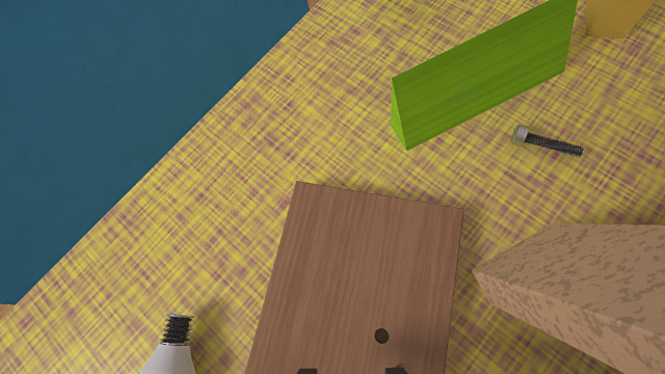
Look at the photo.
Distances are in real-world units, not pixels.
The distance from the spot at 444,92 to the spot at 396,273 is 97 mm.
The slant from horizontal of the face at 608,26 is 90 deg.
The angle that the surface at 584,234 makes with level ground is 73 deg.
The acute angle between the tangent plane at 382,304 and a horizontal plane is 0 deg.
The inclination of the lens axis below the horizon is 69 deg.
